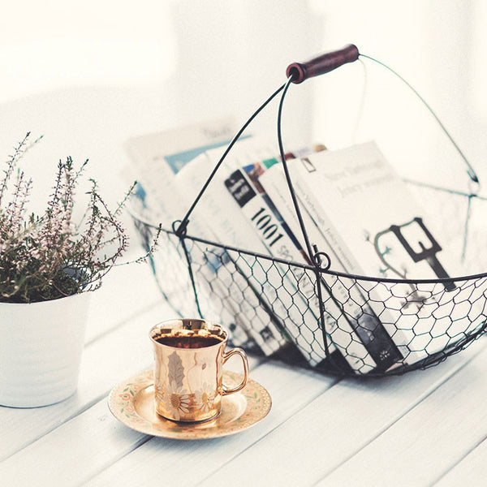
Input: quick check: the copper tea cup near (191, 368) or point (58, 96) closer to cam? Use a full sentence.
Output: From the camera's viewpoint, the closer of the copper tea cup near (191, 368) and point (58, 96) is the copper tea cup near (191, 368).
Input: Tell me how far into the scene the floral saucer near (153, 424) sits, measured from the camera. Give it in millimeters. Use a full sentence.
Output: The distance from the camera to the floral saucer near (153, 424) is 778 mm.
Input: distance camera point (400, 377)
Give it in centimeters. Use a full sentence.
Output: Point (400, 377) lies at roughly 85.3 cm from the camera.
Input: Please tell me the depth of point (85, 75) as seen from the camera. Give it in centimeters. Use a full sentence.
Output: Point (85, 75) sits 108.0 cm from the camera.
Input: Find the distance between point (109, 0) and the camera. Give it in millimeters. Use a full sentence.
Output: Seen from the camera, point (109, 0) lies at a depth of 1090 mm.
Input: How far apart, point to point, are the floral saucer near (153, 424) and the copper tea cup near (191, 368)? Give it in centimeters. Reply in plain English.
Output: Straight-line distance, the floral saucer near (153, 424) to the copper tea cup near (191, 368): 5.1 cm.
